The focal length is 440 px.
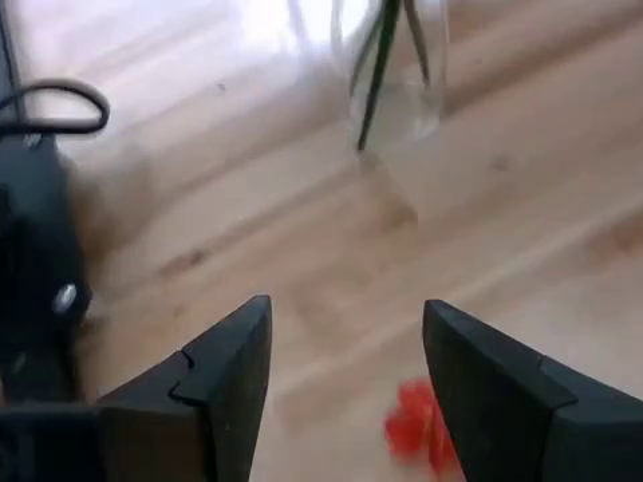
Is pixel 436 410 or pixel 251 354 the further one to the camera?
pixel 436 410

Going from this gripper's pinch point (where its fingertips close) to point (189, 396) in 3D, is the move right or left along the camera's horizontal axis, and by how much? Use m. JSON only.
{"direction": "left", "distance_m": 0.026}

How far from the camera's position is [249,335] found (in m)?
0.08

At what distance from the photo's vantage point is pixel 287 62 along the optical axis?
0.887 feet

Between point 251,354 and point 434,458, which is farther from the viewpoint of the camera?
point 434,458

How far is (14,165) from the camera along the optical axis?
0.23 meters

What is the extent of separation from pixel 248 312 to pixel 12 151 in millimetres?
223

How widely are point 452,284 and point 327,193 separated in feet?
0.25

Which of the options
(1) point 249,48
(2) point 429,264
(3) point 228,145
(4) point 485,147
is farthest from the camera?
(1) point 249,48

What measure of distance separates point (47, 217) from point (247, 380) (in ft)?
0.64

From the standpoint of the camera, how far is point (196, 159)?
0.25 meters

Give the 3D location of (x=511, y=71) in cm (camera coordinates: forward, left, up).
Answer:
(24.2, -10.5, 9.4)

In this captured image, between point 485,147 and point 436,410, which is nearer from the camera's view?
point 436,410

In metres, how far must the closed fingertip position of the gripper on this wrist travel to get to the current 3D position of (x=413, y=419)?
0.08

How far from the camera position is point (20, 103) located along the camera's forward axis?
27.8cm

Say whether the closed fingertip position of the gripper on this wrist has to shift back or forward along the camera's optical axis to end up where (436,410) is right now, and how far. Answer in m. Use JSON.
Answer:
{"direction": "forward", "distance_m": 0.060}

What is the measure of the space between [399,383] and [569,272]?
0.295ft

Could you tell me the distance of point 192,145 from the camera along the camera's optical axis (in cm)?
25.4

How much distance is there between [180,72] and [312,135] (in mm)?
108

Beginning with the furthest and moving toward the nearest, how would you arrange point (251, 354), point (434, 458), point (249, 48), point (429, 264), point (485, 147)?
point (249, 48), point (485, 147), point (429, 264), point (434, 458), point (251, 354)

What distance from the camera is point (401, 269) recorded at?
0.20 metres

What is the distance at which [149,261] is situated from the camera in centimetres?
22.6

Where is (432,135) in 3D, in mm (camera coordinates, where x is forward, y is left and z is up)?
(232, -59, 56)

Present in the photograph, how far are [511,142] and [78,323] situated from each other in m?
0.23

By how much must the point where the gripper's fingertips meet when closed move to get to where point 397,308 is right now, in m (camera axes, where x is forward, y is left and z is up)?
(0.087, -0.026, -0.011)

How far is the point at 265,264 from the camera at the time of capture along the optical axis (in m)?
0.22

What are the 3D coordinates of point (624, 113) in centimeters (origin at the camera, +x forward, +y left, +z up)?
(22.0, -15.3, 6.5)
